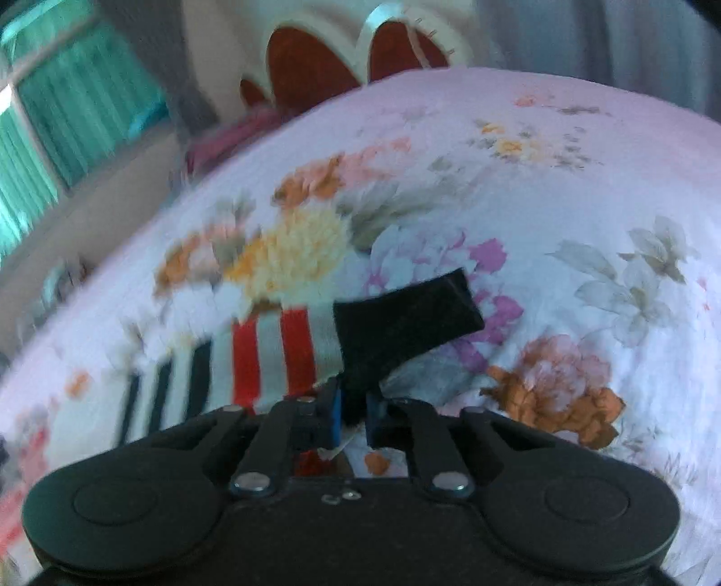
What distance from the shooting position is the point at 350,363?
148 mm

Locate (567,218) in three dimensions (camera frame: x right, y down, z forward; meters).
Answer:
(0.139, -0.058, 0.182)

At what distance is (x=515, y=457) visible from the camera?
6.0 centimetres

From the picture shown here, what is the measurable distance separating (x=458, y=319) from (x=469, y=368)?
23 millimetres

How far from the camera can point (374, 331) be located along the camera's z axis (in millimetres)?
155

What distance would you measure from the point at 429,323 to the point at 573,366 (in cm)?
7.0

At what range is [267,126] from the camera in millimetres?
940

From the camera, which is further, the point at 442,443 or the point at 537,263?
the point at 537,263

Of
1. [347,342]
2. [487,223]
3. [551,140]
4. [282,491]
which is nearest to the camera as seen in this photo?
[282,491]

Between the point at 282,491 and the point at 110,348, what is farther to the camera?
the point at 110,348

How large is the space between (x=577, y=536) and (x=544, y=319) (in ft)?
0.422

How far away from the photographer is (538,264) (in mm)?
168

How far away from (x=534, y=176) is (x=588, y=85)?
329mm

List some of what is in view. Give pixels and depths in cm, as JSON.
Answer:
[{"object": "black cuff", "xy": [406, 316], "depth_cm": 14.9}, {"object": "sheet", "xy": [541, 180], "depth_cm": 21.5}]

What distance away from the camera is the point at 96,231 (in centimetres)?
136.9

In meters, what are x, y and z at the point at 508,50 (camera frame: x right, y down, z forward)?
(0.326, -0.546, 0.500)

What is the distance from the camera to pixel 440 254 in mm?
202

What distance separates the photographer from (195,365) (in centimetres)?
20.5
